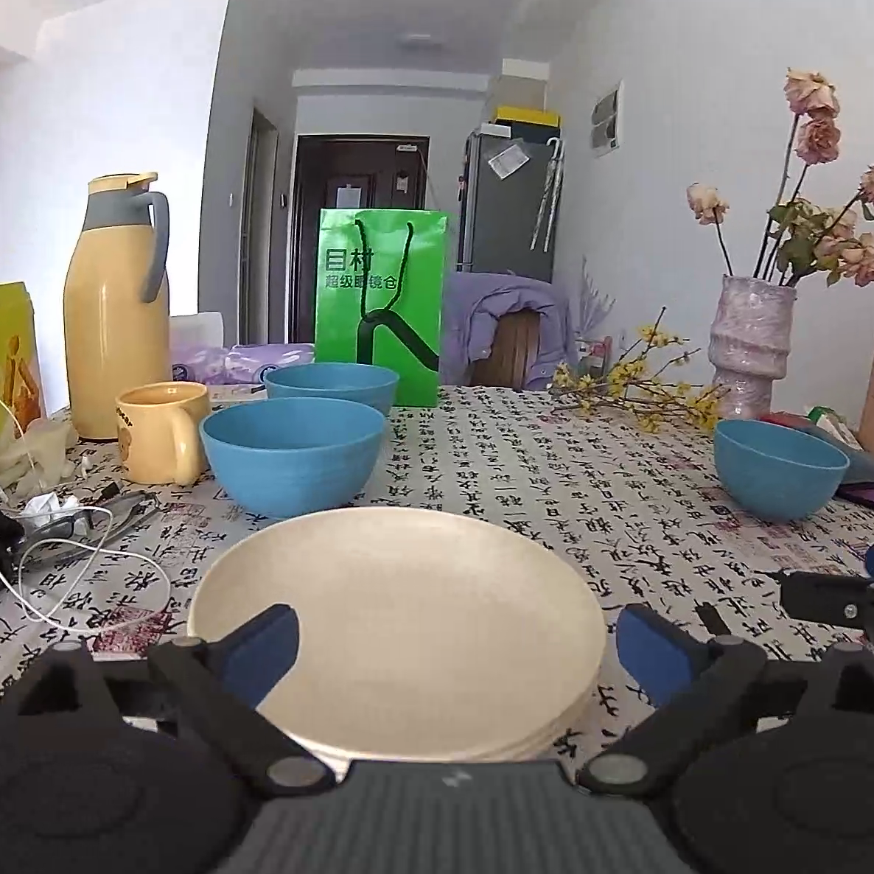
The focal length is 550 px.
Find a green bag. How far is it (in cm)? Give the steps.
Pixel: (382, 302)
Edge pixels: (315, 303), (442, 309)
Span in the image = √((442 - 315)² + (309 - 303)²) = 127 px
True span ≈ 16.6 cm
Depth = focal length · true span / span in the image = 550 · 16.6 / 127 = 71.9 cm
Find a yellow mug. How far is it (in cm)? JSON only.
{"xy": [164, 431], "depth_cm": 41.7}
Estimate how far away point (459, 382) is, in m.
1.353
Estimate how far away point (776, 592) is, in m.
0.343
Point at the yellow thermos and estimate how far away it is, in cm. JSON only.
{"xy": [113, 317], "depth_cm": 49.5}
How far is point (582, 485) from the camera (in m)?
0.509
